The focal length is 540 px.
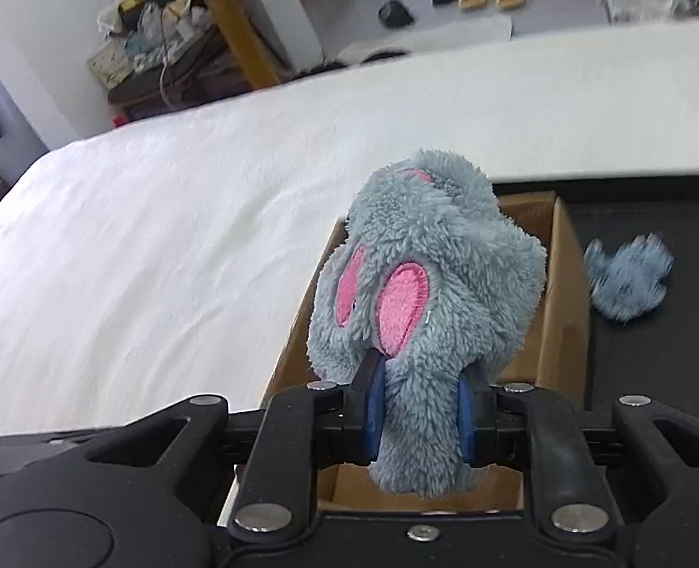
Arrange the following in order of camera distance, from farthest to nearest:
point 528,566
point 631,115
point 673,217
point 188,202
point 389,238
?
point 188,202
point 631,115
point 673,217
point 389,238
point 528,566

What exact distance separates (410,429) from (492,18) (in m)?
1.96

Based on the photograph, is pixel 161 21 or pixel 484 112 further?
pixel 161 21

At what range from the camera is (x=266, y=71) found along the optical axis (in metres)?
1.33

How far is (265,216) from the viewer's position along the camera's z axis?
631mm

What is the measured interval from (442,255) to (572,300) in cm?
19.6

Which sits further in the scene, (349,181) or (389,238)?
(349,181)

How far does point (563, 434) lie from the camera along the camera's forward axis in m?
0.08

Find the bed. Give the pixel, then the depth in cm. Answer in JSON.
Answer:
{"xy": [192, 217], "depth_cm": 70.6}

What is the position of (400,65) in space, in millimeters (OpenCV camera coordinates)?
(70, -322, 745)

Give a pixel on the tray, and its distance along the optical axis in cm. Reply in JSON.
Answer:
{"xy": [697, 204], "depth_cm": 35.8}

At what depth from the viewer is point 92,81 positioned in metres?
1.58

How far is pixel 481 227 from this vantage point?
129mm

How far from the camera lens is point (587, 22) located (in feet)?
4.94

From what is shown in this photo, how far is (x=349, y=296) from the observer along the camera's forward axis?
0.14 meters

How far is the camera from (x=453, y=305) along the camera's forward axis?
0.394ft

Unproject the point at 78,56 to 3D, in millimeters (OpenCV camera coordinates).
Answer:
(-932, -720, 1516)

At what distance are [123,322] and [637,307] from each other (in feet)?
1.81

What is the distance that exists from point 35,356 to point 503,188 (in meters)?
0.64
